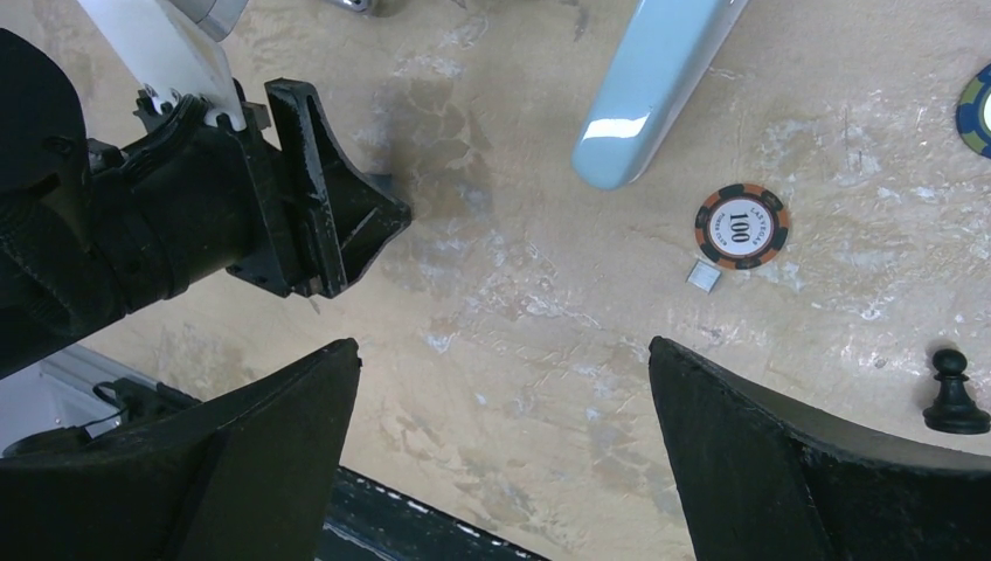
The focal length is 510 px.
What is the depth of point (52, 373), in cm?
64.1
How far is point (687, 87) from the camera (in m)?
0.203
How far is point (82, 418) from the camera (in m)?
0.636
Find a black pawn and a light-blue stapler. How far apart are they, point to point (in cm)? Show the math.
Black pawn: pixel (954, 393), depth ≈ 20.5 cm
Light-blue stapler: pixel (655, 82), depth ≈ 19.3 cm
Offset across the image ≈ 17.5 cm
Depth offset = 20.5 - 19.3 = 1.2 cm
Straight-line distance = sqrt(offset across the image^2 + depth offset^2) = sqrt(17.5^2 + 1.2^2) = 17.5 cm
